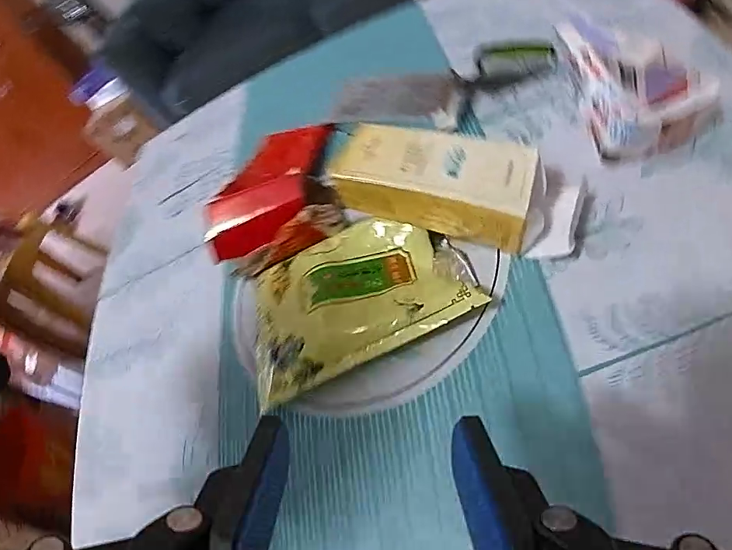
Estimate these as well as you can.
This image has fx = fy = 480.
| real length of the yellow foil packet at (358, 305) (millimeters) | 140 |
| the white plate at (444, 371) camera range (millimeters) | 257 |
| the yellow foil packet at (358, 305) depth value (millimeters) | 276 |
